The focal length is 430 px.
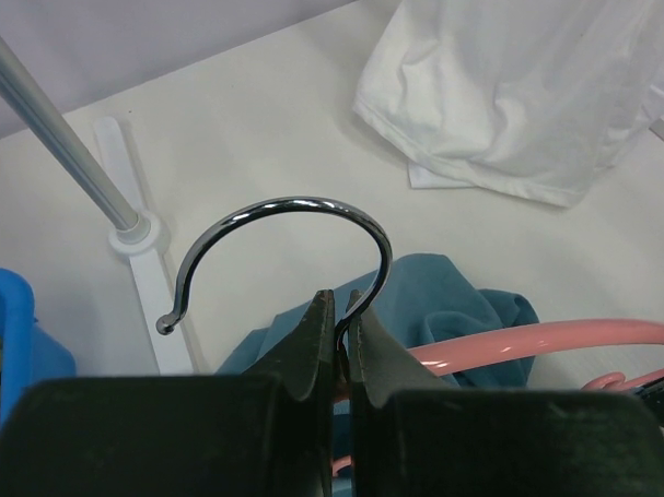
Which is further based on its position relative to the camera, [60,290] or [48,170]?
[48,170]

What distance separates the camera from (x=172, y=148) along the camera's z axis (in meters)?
0.544

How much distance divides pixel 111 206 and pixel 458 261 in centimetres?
35.0

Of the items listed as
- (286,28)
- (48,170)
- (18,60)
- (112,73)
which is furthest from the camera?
(286,28)

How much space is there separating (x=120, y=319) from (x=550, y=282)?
443 millimetres

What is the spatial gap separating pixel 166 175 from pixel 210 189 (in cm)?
6.2

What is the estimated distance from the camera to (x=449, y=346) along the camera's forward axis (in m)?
0.146

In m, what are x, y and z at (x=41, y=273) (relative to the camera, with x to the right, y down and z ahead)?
(-0.317, 0.027, 0.466)

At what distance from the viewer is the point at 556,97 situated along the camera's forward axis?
1.358 feet

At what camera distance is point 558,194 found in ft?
1.510

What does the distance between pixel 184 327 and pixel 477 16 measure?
1.418 ft

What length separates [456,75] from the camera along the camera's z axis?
0.470 metres

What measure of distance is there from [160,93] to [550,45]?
487 mm

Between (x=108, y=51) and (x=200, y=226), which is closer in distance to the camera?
(x=200, y=226)

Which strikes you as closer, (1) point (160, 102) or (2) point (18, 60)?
(2) point (18, 60)

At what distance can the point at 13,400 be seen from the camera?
28.0 centimetres

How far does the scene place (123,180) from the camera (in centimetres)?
49.6

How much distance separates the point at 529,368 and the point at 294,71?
0.481 metres

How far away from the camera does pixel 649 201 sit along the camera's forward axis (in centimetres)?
47.7

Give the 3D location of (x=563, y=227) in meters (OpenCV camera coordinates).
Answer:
(0.257, -0.023, 0.465)

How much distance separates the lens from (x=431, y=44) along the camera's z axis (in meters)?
0.468

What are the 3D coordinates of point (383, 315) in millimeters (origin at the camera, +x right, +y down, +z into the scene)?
(48, 62, 399)

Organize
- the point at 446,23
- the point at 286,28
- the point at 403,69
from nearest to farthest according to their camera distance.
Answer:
the point at 446,23, the point at 403,69, the point at 286,28
